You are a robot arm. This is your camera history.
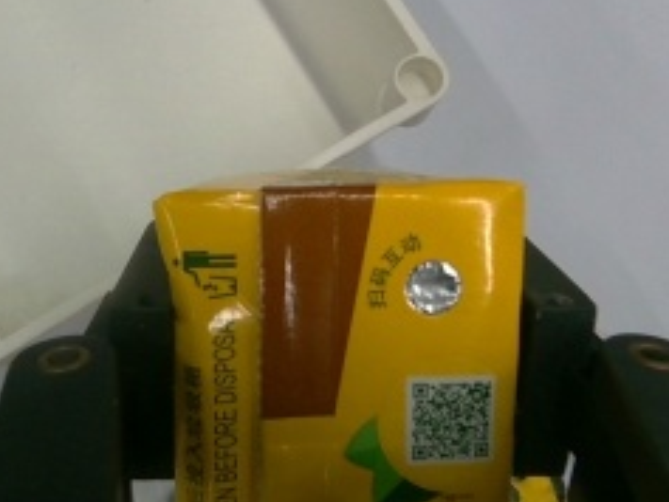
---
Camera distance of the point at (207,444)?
about 7.7 cm

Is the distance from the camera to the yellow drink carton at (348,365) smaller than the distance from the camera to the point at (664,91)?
yes

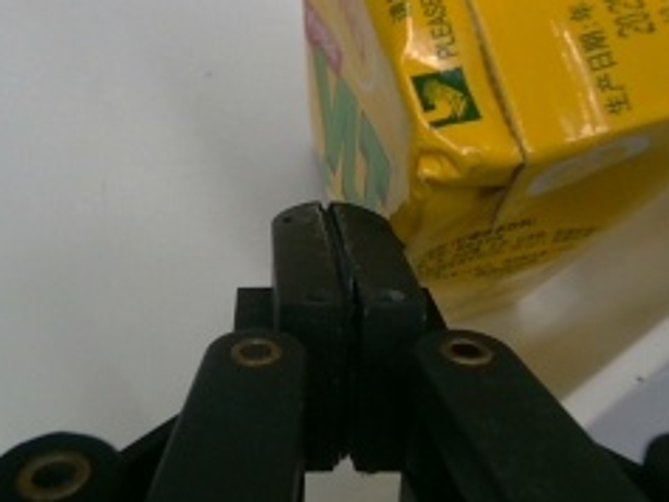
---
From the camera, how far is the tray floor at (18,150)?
about 18.8 cm

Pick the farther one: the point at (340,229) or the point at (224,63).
the point at (224,63)

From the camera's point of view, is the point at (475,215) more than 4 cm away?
yes

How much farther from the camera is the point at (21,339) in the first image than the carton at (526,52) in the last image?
10.5 cm

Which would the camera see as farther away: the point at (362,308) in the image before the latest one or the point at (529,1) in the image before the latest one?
the point at (529,1) in the image before the latest one

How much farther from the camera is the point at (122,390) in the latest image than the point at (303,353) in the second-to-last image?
9.1 cm

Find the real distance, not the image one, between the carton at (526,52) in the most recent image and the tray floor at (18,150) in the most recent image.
about 16.4 cm

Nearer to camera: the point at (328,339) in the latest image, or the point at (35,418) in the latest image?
the point at (328,339) in the latest image

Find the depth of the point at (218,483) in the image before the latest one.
about 7.7 cm

